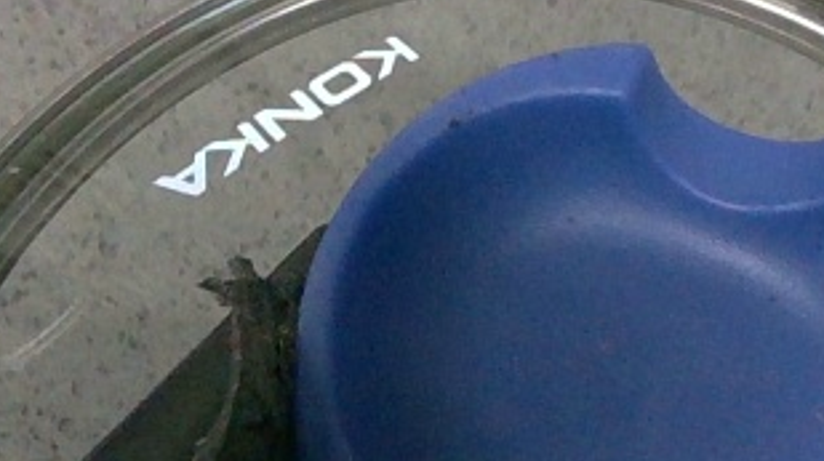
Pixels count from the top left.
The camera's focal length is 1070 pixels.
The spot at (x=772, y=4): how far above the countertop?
0.093 m
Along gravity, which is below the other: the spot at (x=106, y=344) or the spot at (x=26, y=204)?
the spot at (x=106, y=344)
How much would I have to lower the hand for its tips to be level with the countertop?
0.116 m
